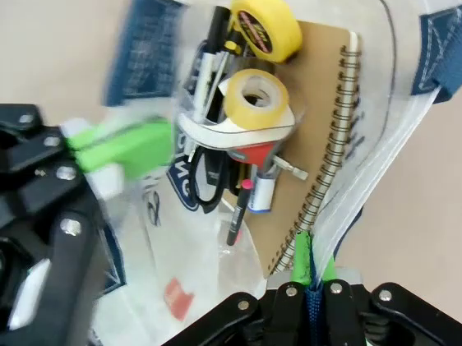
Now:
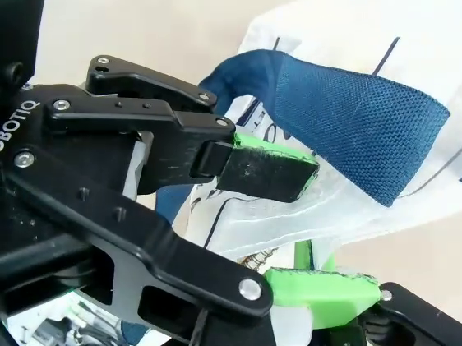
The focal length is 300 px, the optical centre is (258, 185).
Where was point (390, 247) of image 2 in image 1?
[377, 216]
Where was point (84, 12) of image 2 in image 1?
[45, 22]
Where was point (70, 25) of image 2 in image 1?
[35, 37]
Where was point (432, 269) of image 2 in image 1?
[431, 237]
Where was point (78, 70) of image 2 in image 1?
[47, 76]
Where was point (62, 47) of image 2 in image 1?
[31, 58]
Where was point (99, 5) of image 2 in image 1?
[57, 12]
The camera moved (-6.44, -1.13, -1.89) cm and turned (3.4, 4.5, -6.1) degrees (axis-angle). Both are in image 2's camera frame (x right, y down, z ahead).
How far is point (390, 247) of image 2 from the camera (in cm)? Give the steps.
Same point in image 1: (377, 216)
Lens distortion: too large to triangulate
Estimated depth ≈ 37.1 cm
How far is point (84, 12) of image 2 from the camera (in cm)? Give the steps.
Same point in image 1: (45, 22)
Lens distortion: too large to triangulate
Estimated depth ≈ 31.9 cm
